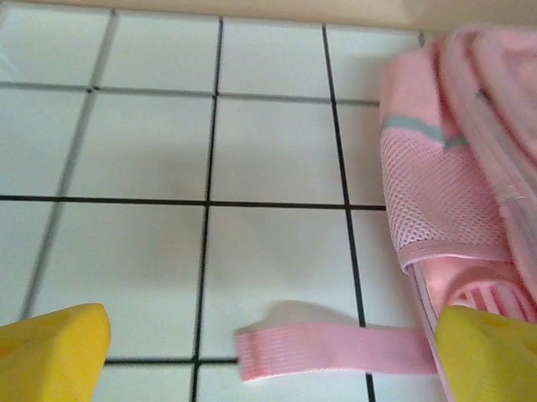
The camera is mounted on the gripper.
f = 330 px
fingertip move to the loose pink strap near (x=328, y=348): right by 1.4 inches, down by 3.6 inches, forward by 2.7 inches
